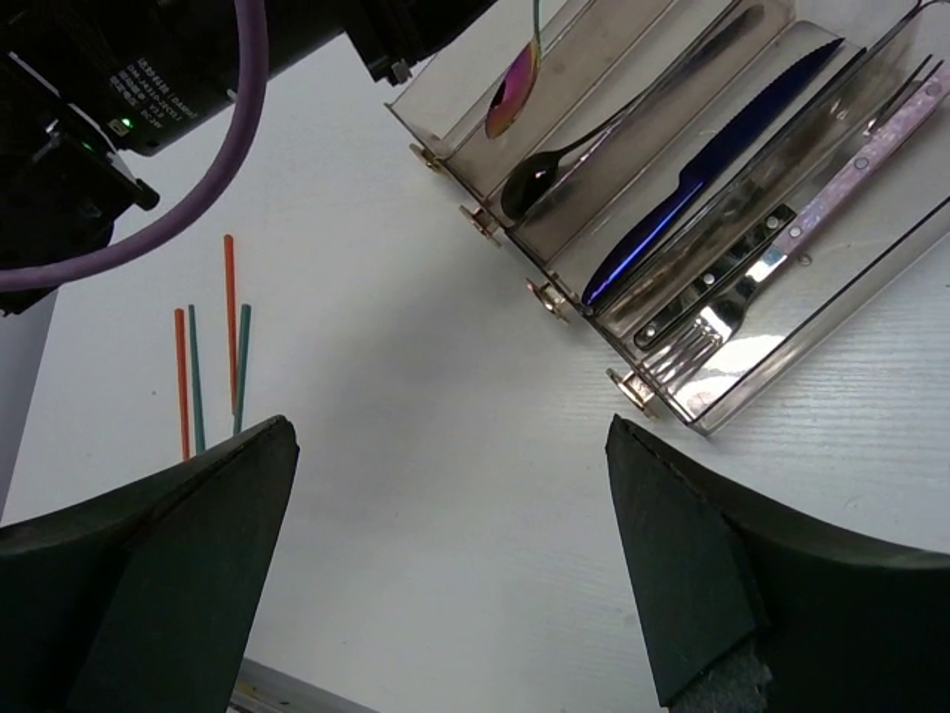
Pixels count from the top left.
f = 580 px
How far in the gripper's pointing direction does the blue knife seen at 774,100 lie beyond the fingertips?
27.2 cm
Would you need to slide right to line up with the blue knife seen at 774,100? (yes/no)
Yes
